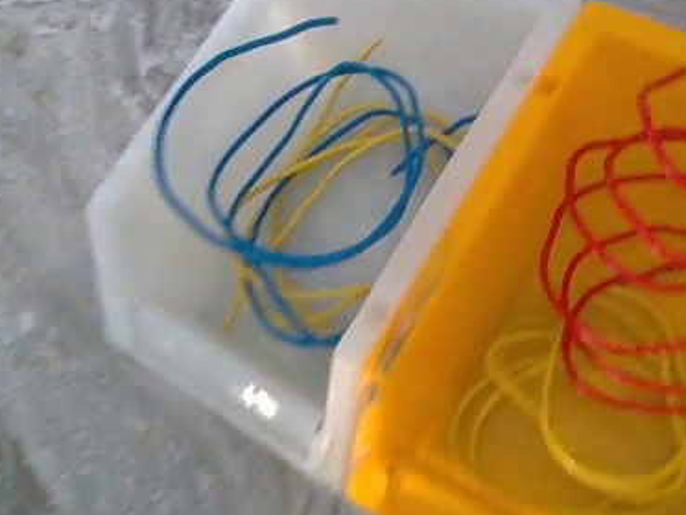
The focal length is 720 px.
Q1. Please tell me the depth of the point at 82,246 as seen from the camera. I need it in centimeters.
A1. Approximately 36.6 cm.

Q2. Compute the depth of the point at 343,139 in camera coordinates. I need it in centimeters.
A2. Approximately 32.2 cm.

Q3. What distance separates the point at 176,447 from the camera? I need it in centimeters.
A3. Approximately 31.0 cm.

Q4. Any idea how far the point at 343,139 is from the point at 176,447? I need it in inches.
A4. Approximately 5.9 in.

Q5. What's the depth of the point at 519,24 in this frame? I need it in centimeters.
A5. Approximately 24.5 cm.

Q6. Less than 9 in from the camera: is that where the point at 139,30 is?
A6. No.

